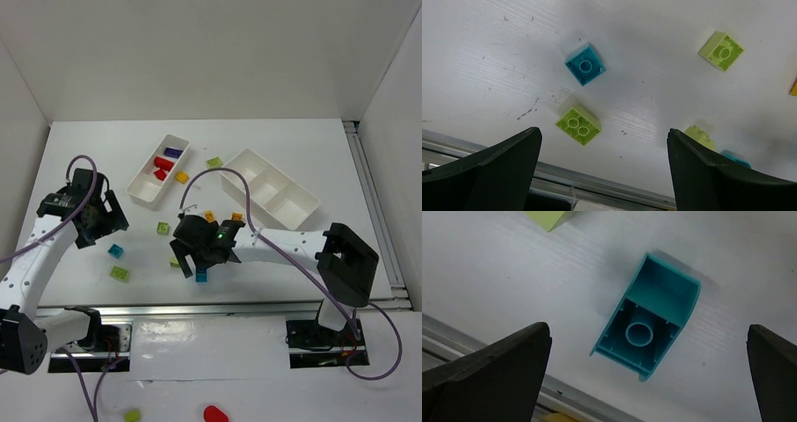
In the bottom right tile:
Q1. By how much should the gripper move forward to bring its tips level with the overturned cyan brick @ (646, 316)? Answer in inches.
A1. Approx. 0.8 in.

